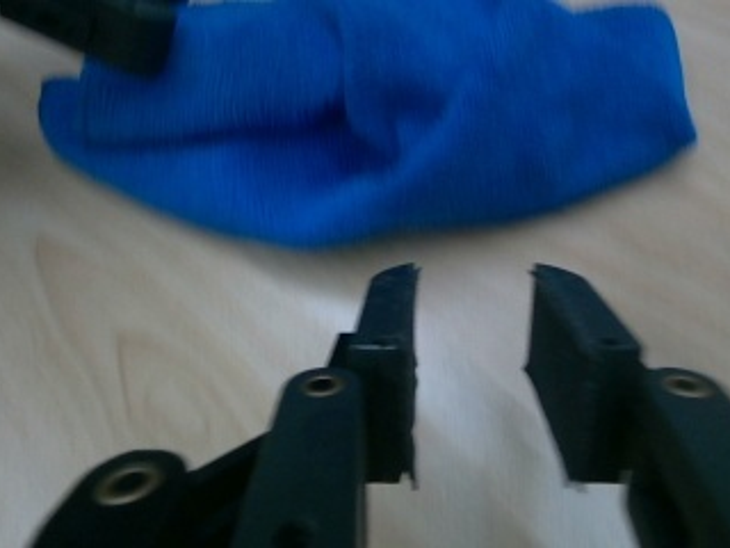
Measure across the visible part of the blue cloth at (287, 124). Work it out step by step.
Physical size ≈ 24.9 cm
Opposite edges: (42, 124), (692, 124)
Apparent size = 692 − 42 = 650 px
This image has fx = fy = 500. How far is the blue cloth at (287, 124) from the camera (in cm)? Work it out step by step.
Depth = focal length × physical size / apparent size = 500 × 24.9 / 650 = 19.2 cm
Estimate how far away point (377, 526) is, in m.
0.12
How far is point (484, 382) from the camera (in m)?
0.14
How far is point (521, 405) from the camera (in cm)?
13.3
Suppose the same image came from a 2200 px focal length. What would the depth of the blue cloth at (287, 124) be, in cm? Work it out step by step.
Depth = focal length × physical size / apparent size = 2200 × 24.9 / 650 = 84.3 cm
